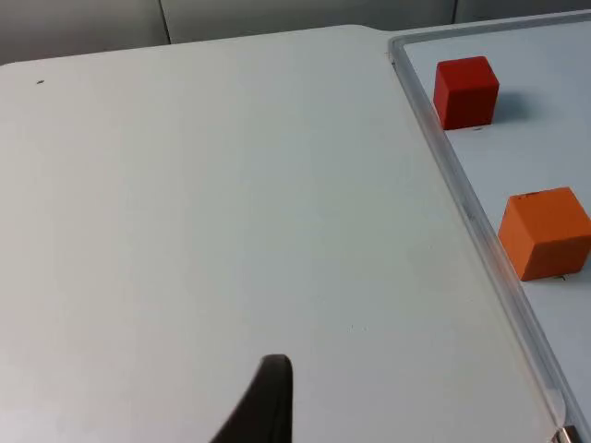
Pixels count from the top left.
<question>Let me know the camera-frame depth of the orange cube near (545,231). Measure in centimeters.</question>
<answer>That's 42.7 cm.</answer>
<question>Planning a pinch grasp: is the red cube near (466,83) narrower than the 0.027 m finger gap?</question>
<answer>no</answer>
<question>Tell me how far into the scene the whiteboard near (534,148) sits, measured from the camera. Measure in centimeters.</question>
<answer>That's 56.0 cm.</answer>
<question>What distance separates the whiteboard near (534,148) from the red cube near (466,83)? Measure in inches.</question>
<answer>About 3.6 in.</answer>
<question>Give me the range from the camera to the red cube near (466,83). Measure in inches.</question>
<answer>Around 21.7 in.</answer>
